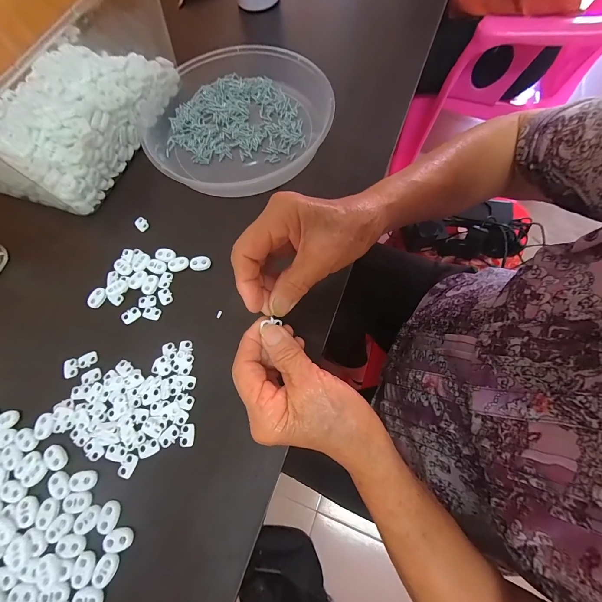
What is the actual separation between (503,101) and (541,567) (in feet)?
3.514

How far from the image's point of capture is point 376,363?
2.055ft

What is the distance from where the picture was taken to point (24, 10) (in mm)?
464

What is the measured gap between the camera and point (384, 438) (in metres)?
0.196

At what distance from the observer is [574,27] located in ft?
1.981

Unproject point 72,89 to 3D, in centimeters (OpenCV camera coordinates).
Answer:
(-26.5, -24.5, 34.3)

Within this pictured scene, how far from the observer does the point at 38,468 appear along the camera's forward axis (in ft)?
0.840

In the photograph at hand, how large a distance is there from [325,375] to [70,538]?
250 mm

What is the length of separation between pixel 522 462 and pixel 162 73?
0.578m

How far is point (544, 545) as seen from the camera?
19.2cm

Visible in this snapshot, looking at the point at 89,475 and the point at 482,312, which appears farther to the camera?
the point at 482,312

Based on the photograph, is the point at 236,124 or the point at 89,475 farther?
the point at 236,124

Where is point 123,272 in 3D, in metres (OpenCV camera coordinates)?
(-0.196, -0.031, 0.326)

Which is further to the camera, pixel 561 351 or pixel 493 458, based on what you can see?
pixel 493 458

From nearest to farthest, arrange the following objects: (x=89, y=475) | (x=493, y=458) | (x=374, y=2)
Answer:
(x=493, y=458)
(x=89, y=475)
(x=374, y=2)

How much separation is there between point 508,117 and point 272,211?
0.251m

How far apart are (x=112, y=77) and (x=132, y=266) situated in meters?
0.235

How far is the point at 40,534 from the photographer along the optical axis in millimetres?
238

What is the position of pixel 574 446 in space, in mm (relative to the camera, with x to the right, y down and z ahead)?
(173, 92, 186)

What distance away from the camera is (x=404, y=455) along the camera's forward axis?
1.115 feet

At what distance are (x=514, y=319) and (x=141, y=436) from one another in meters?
0.331

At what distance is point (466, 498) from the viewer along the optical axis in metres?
0.278

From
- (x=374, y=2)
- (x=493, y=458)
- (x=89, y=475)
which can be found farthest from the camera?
(x=374, y=2)
